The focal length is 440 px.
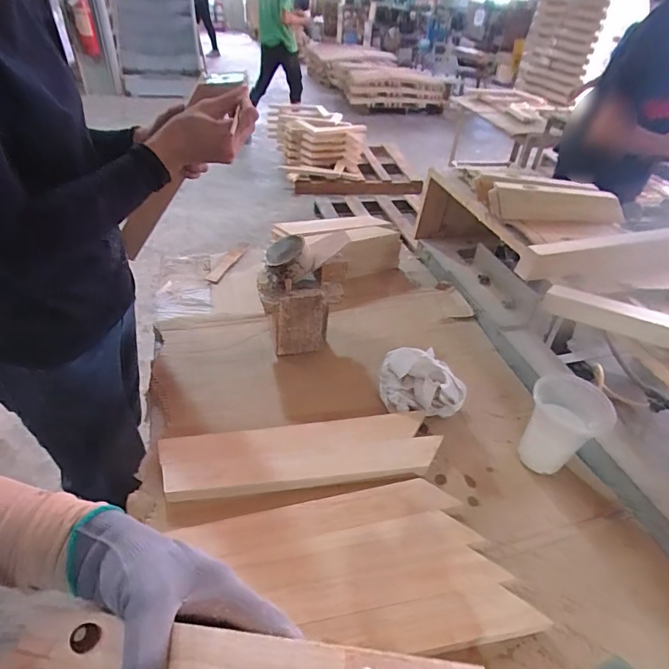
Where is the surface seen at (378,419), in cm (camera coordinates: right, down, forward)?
(7.8, 14.8, 76.8)

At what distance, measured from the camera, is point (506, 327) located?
989mm

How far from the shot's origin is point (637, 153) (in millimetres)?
1659

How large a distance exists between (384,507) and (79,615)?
0.43 metres

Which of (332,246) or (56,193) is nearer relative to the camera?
(56,193)

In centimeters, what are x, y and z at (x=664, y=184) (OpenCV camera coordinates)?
(143.6, -65.3, 191.5)

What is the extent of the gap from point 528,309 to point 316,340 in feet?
1.56

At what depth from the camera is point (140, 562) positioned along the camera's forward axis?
0.27 metres

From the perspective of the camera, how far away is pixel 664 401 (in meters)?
0.79

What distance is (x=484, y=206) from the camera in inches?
39.18

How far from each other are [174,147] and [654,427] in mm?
2072

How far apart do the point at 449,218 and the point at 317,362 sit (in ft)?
2.37

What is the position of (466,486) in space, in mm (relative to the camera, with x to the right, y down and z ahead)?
(213, 245, 712)

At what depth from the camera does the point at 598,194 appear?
3.085ft

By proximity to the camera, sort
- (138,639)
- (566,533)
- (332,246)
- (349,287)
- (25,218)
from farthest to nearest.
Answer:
(349,287)
(332,246)
(566,533)
(25,218)
(138,639)

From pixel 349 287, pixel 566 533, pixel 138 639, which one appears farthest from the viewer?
pixel 349 287

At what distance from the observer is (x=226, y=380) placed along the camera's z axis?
84.6 cm

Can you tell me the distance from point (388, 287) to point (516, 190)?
379 millimetres

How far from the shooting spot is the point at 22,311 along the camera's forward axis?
0.63m

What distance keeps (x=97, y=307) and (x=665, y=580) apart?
932mm

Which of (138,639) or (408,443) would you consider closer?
(138,639)

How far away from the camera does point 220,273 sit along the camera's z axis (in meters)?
1.15

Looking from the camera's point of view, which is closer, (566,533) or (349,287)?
(566,533)
